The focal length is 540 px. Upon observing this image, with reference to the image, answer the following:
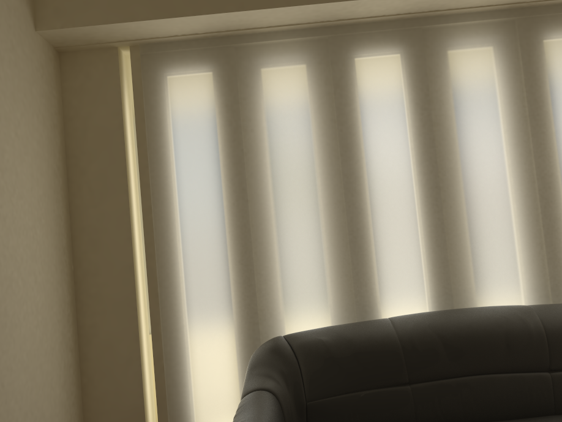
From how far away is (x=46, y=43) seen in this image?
3.02 meters

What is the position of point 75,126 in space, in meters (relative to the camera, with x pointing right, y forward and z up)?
(-1.20, 3.16, 0.49)

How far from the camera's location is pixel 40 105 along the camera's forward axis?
9.43 feet

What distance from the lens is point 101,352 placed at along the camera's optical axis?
3.07 m

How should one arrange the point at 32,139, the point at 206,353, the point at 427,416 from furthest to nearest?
the point at 206,353, the point at 32,139, the point at 427,416

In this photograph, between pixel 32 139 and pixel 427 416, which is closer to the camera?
pixel 427 416

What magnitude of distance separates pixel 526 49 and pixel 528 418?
2.02 meters

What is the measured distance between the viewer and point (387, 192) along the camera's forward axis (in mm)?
3101

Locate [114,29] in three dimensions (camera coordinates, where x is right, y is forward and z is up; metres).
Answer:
(-0.91, 2.97, 0.99)

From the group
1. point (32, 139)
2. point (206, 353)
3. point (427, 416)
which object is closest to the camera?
point (427, 416)

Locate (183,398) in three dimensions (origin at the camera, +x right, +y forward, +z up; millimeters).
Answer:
(-543, 3032, -1048)

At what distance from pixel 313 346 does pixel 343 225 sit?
0.72 m

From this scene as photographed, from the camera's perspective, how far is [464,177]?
10.2 feet

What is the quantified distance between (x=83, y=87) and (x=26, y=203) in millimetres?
894

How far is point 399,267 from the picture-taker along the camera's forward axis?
10.1 ft

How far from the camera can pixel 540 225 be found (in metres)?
3.08

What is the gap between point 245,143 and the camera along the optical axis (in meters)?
3.13

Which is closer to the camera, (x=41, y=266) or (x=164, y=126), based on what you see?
(x=41, y=266)

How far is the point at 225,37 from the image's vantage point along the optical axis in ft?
10.4

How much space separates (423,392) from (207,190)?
1.56m

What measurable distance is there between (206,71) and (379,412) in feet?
6.78

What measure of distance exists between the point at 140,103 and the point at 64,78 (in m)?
0.48

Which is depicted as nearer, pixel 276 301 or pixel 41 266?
pixel 41 266
